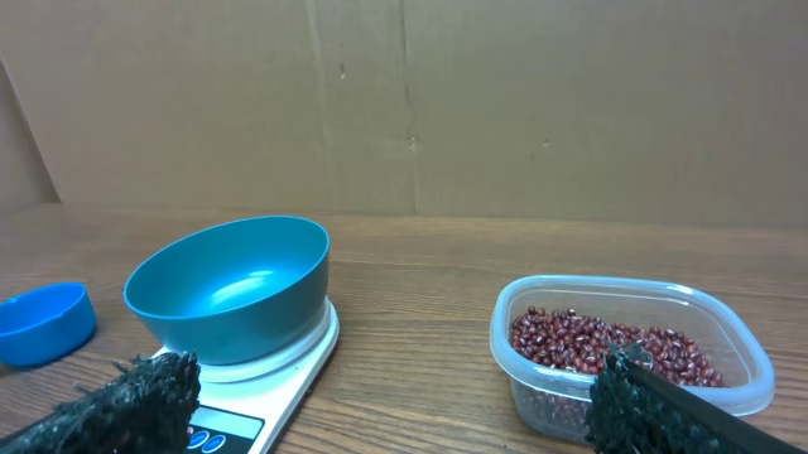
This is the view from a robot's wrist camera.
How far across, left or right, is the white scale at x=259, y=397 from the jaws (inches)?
left 4.3 in

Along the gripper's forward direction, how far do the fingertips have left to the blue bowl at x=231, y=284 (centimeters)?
28.1 cm

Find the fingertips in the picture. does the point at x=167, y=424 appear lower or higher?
lower

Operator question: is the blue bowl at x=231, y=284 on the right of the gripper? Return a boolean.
false

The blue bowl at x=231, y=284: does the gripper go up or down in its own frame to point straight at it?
down

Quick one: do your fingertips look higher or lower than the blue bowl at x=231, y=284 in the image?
lower

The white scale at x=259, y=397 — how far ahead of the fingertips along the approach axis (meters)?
0.156 m

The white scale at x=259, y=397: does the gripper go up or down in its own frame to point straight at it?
down

